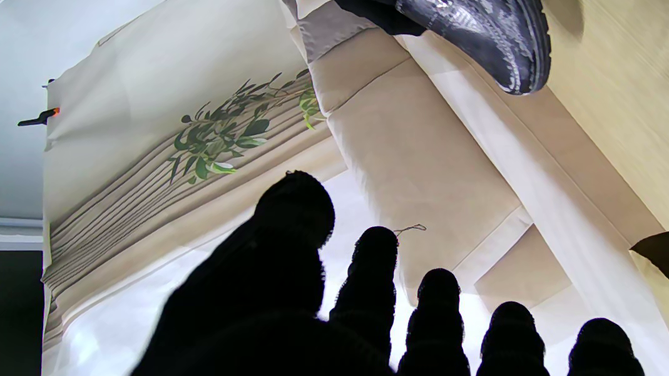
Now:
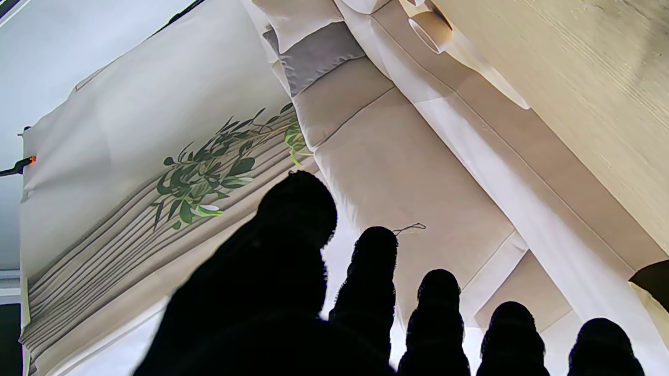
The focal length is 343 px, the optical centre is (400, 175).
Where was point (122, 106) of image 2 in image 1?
[142, 63]
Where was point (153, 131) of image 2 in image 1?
[172, 89]
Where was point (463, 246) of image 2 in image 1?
[468, 218]
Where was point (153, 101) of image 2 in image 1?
[172, 60]
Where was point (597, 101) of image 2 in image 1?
[615, 73]
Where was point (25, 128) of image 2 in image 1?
[50, 80]
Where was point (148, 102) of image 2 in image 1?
[168, 60]
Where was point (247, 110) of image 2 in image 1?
[264, 74]
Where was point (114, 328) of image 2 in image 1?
[130, 272]
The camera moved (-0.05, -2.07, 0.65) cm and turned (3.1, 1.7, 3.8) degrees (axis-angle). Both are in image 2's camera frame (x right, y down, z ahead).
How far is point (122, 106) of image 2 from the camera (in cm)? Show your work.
In image 1: (142, 63)
Lens distortion: small
With the camera's turn undone = (142, 63) rotated by (-3.1, -1.7, -3.8) degrees = (123, 99)
Parallax in y = 99 − 106 = -7 px, too small to triangulate
Depth ≈ 90.1 cm
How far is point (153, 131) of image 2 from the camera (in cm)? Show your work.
In image 1: (172, 89)
Lens distortion: small
With the camera's turn undone = (172, 89) rotated by (-3.1, -1.7, -3.8) degrees = (155, 123)
Parallax in y = 123 − 131 = -8 px, too small to triangulate
Depth ≈ 85.1 cm
